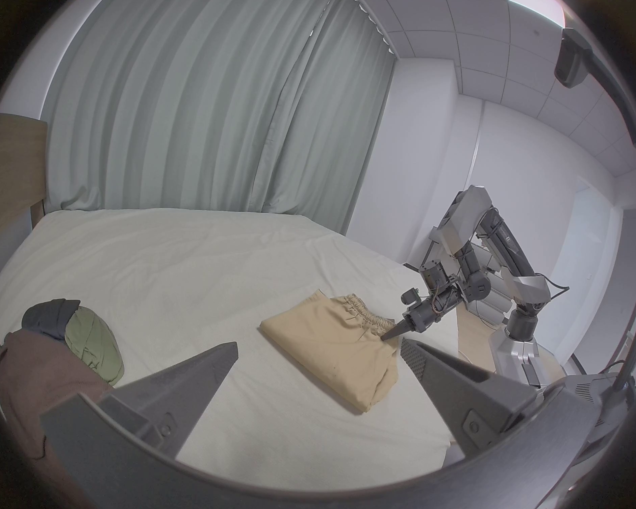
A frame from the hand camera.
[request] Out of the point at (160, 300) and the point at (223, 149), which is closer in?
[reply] point at (160, 300)
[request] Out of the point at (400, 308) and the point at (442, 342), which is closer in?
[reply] point at (442, 342)
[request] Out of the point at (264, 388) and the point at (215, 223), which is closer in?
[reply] point at (264, 388)
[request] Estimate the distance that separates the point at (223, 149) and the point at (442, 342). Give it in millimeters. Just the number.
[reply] 1474
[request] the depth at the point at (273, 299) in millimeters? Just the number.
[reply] 431
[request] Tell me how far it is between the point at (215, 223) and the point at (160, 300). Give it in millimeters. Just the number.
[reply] 633
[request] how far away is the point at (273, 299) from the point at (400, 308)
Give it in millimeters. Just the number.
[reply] 439
